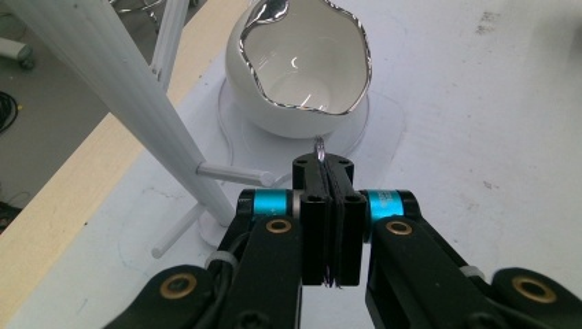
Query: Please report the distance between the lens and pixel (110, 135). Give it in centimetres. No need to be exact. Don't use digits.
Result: thirty-five centimetres
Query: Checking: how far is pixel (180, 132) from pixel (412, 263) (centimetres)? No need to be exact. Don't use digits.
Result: eleven centimetres
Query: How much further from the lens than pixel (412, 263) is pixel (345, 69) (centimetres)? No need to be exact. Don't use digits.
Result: twenty-five centimetres
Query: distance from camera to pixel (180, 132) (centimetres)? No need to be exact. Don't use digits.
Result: thirteen centimetres
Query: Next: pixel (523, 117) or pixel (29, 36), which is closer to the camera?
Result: pixel (523, 117)
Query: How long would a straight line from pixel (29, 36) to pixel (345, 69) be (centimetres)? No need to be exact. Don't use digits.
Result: one hundred fifty centimetres
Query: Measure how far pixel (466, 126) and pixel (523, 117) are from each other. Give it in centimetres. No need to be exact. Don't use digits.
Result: seven centimetres
